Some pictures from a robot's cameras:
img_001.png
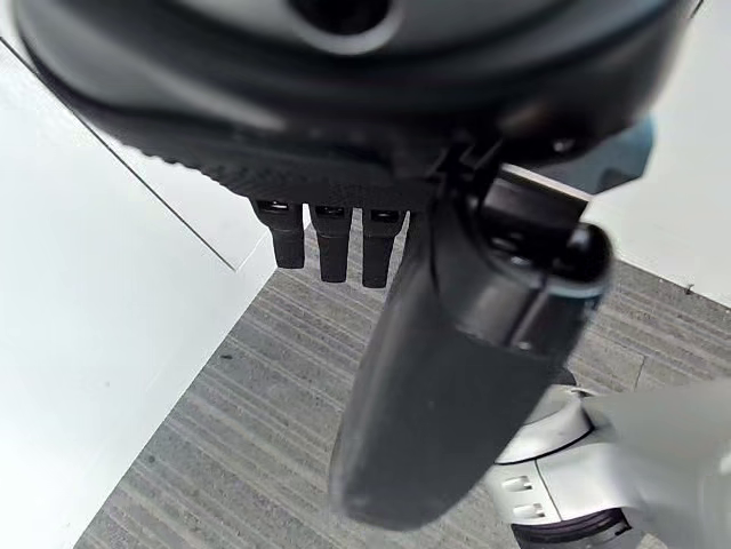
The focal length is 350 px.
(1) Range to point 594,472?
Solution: About 19.3 cm.
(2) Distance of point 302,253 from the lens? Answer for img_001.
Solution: About 14.3 cm.
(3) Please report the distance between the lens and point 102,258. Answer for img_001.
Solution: About 40.0 cm.
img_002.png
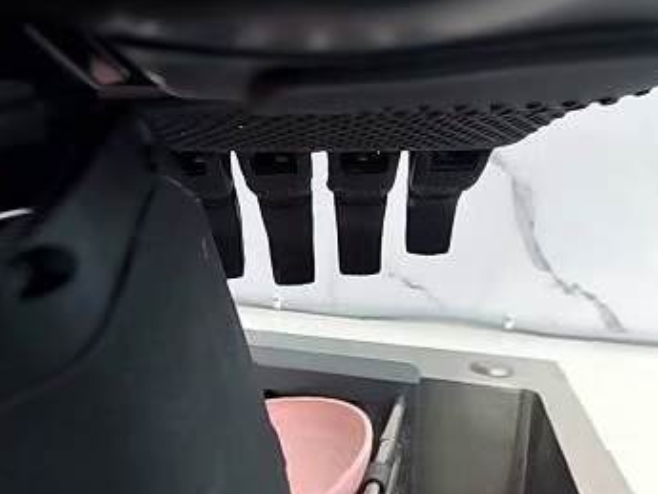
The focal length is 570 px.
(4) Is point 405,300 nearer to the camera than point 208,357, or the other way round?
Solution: Point 208,357.
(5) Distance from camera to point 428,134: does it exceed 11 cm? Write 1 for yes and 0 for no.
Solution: 0
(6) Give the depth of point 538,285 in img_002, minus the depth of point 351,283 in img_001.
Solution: -17.9 cm.
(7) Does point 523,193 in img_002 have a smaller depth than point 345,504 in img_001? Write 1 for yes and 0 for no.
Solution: 0
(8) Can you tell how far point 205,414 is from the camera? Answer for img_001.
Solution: About 60.9 cm.
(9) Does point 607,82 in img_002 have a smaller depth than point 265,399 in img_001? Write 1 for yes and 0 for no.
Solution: 1
